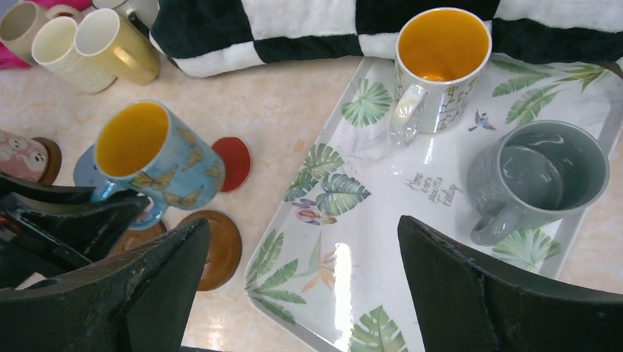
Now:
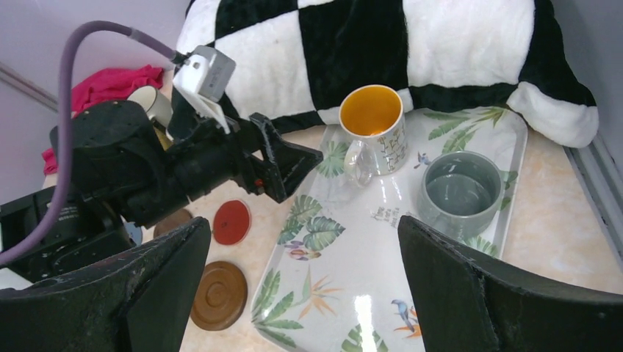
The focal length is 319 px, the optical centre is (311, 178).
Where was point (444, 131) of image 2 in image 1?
[515, 88]
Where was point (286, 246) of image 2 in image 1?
[294, 203]
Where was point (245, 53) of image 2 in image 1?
out of view
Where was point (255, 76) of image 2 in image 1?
out of view
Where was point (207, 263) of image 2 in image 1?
[194, 210]
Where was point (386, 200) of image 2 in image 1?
[428, 166]
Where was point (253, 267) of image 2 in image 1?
[251, 223]
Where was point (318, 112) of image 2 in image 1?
[359, 37]
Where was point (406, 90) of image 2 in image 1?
[489, 23]
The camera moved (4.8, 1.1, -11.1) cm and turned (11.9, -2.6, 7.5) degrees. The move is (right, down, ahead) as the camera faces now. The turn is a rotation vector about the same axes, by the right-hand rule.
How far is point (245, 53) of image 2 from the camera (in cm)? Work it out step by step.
In image 1: out of view, so can't triangulate
Depth by eye ~ 48.5 cm
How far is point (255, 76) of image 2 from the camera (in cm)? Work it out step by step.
In image 1: out of view, so can't triangulate
Depth by eye ~ 49.5 cm
